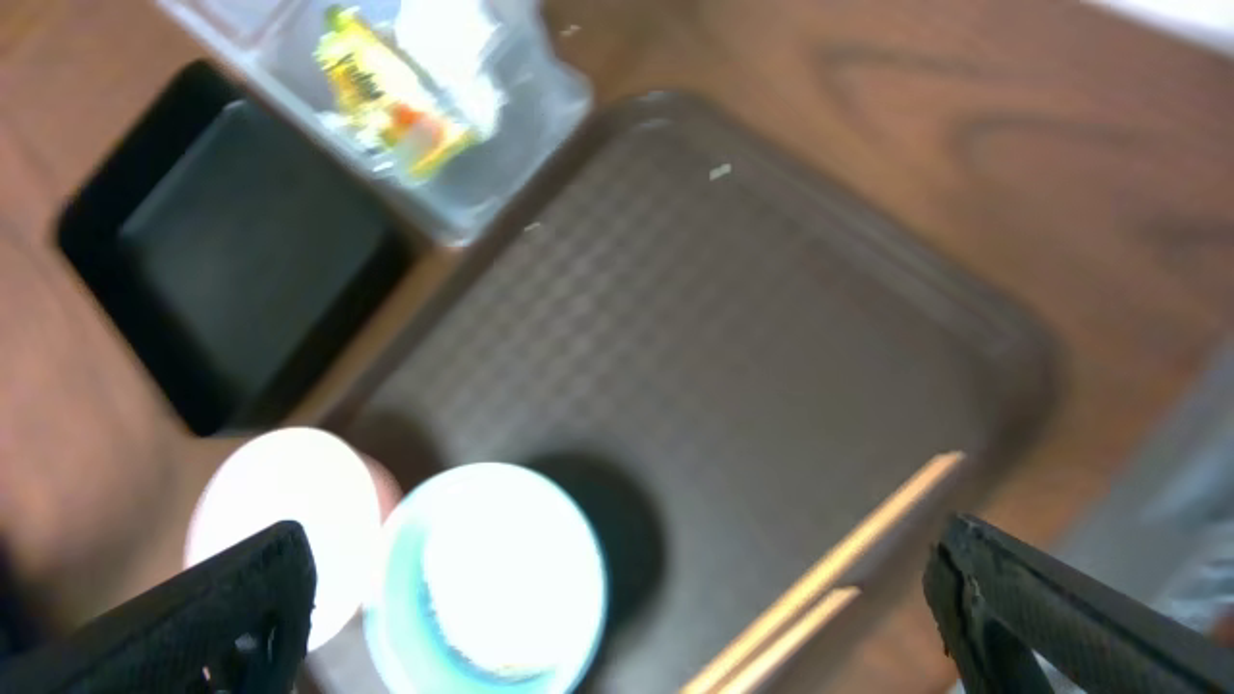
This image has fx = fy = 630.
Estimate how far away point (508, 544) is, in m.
0.329
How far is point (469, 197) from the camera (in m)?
0.415
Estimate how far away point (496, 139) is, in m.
0.404
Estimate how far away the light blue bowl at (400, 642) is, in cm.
31.8
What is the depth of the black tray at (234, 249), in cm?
45.7
